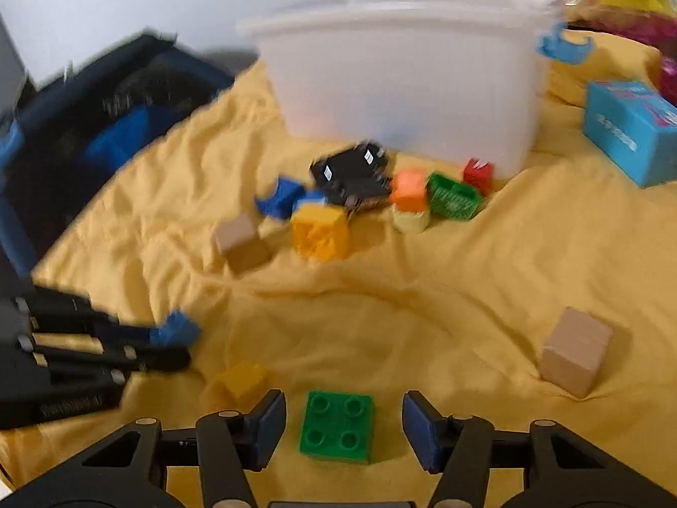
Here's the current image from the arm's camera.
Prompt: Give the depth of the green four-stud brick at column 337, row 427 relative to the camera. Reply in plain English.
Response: It's roughly 15.9 cm from the lens.

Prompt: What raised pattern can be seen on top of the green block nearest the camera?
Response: Four round studs

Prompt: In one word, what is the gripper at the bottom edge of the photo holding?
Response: Nothing

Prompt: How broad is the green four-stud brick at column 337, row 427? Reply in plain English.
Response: 3.2 cm wide.

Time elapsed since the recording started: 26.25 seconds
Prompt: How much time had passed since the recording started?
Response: 26.25 seconds

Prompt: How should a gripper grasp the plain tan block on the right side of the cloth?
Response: By two opposite flat sides

